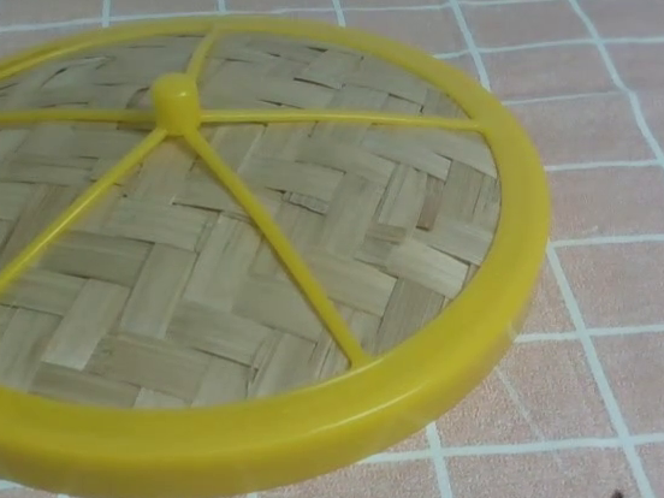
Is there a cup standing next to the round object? No, there's no cup in view.
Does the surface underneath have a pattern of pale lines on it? Yes, pale lines cross the pinkish surface in a grid.
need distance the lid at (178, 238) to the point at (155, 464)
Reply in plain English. approx 76 millimeters
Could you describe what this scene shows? A round object with a yellow rim, yellow spokes and a central knob fills much of the view, with a woven panel of tan strips behind the spokes. It rests on a pinkish surface crossed by pale grid lines.
